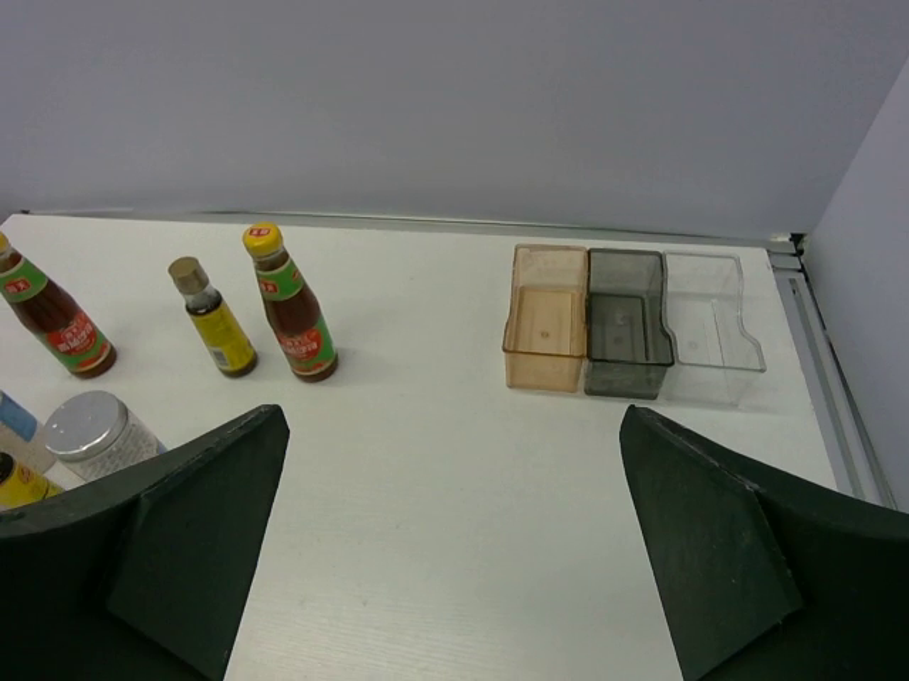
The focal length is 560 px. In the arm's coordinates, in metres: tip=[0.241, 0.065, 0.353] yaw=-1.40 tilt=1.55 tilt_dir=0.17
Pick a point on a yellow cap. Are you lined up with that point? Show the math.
Yellow cap: pixel (263, 240)
Spot straight below the gripper: (487, 664)
Gap right in the image ≈ -0.175 m
Gap up in the image ≈ 0.291 m
Image right, in the arm's axes = (cos(yaw), sin(yaw)) = (cos(-1.40), sin(-1.40)) = (0.170, -0.985)
Image up, in the arm's axes = (-sin(yaw), cos(yaw)) = (0.985, 0.170)
Move = gap right × image right + gap up × image up = -0.175 × (0.170, -0.985) + 0.291 × (0.985, 0.170) = (0.257, 0.222) m
Goal = tip + move = (0.241, 0.065) + (0.257, 0.222) = (0.498, 0.287) m
Distance to move = √(0.257² + 0.222²) = 0.340 m
Lined up (within 0.02 m)? 0.340 ≥ 0.02, so no
